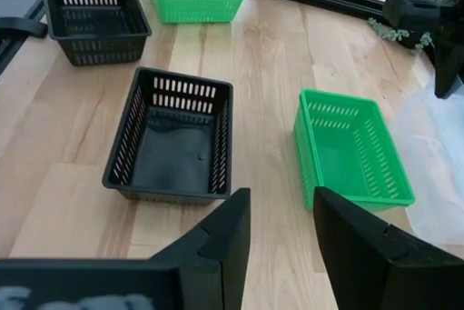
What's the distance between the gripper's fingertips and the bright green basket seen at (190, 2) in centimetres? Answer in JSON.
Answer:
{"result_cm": 42.6}
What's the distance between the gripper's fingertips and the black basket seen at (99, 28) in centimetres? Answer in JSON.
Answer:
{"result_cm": 43.8}
